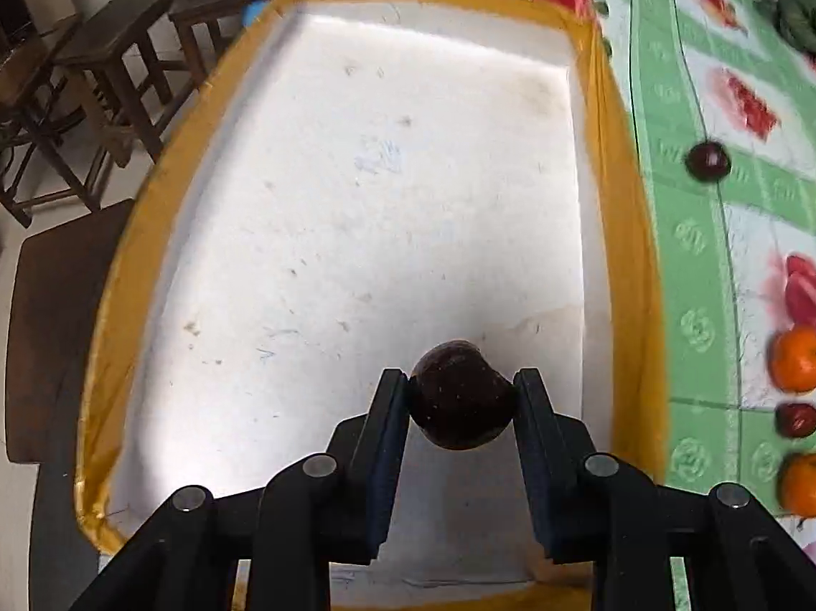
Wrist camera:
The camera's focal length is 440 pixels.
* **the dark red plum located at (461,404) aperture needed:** 0.03 m
